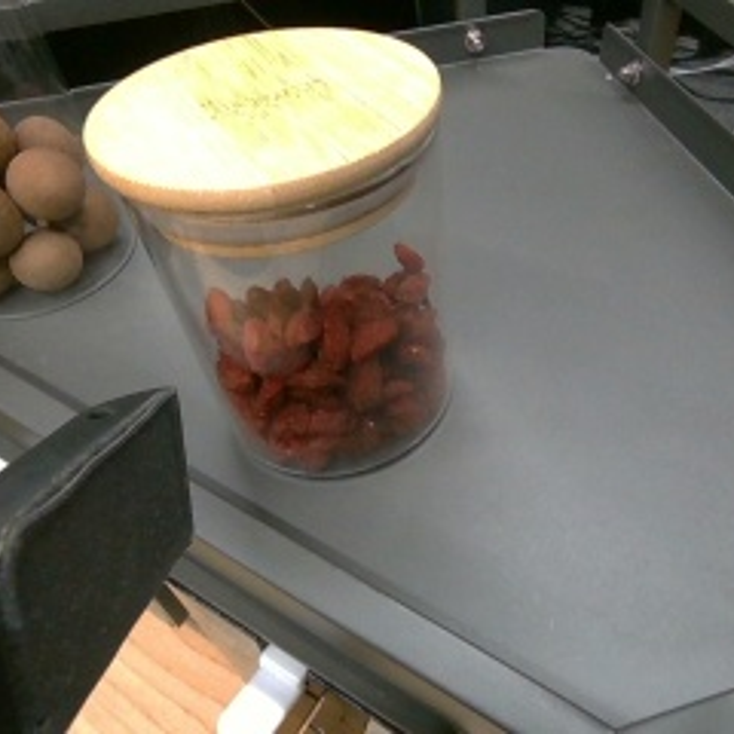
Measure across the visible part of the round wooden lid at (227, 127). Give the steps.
Physical size ~ 6.3 cm
Edge pixels: (90, 153), (439, 89)
Apparent size = sqrt((439 - 90)**2 + (153 - 89)**2) = 355 px
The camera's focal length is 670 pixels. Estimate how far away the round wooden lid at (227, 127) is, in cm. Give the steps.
Depth = focal length * physical size / apparent size = 670 * 6.3 / 355 = 11.9 cm
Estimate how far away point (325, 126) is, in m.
0.12
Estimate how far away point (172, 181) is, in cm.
10.6
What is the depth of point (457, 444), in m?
0.17
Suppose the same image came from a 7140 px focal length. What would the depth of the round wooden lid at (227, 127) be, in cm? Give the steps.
Depth = focal length * physical size / apparent size = 7140 * 6.3 / 355 = 126.7 cm
